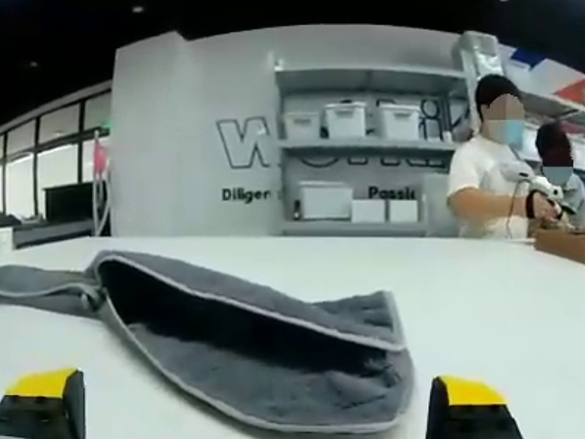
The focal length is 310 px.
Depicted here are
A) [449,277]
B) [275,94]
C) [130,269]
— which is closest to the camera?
[130,269]

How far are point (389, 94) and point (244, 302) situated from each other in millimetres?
2768

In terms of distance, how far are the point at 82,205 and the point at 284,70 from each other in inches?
120.78

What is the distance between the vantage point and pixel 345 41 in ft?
8.45

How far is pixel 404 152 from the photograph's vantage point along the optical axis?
2.56 metres

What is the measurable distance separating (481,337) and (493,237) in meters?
0.94

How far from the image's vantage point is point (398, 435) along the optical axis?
0.14 meters

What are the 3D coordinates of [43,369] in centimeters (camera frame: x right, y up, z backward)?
(-19.6, -12.0, -16.6)

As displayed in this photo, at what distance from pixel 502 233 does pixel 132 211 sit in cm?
291.6

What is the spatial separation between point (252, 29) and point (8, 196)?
4807 mm

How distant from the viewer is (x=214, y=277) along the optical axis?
0.27 metres

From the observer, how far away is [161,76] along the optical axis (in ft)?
8.56

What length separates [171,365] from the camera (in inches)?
7.71

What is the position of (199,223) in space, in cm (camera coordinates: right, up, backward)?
(-85.6, -3.1, -278.7)

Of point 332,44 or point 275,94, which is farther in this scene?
point 332,44

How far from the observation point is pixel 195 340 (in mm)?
236

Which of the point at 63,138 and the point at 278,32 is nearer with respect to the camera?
the point at 278,32

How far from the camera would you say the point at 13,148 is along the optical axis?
357.5 cm

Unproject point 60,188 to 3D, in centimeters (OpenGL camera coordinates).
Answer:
(-312.7, 48.8, -336.1)

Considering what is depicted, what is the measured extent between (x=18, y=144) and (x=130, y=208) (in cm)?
331.0

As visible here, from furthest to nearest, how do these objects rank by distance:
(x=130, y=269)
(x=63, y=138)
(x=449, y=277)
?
(x=63, y=138), (x=449, y=277), (x=130, y=269)

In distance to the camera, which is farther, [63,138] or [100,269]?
[63,138]

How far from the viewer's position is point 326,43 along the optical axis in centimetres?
259.4
